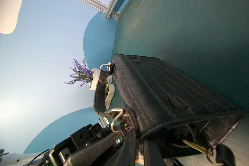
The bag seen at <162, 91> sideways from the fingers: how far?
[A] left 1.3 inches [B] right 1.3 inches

[B] right 1.3 inches

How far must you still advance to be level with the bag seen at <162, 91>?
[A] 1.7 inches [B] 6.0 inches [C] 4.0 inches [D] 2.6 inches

[A] 1.7 inches

